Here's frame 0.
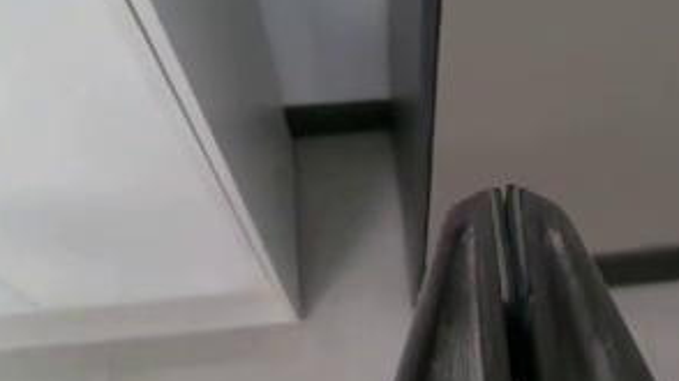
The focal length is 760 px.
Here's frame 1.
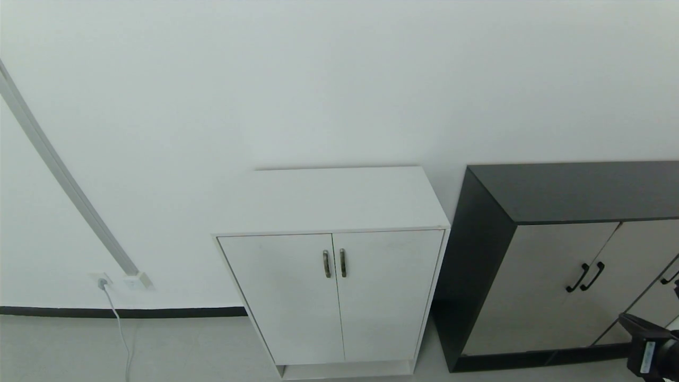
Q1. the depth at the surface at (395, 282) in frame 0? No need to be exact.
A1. About 42 inches from the camera.

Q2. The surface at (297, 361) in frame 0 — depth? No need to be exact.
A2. 40 inches.

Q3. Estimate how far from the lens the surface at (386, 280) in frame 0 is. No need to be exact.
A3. Estimated at 42 inches.

